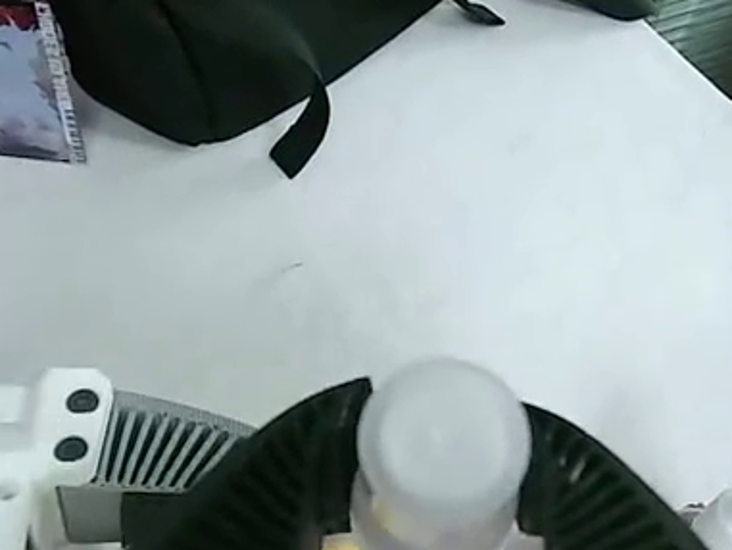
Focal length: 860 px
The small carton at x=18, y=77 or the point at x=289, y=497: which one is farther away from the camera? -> The small carton at x=18, y=77 sits farther back.
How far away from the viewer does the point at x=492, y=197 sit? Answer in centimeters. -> 53.0cm.
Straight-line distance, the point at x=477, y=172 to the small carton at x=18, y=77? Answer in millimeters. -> Just about 265mm.
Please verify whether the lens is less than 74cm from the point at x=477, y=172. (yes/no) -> yes
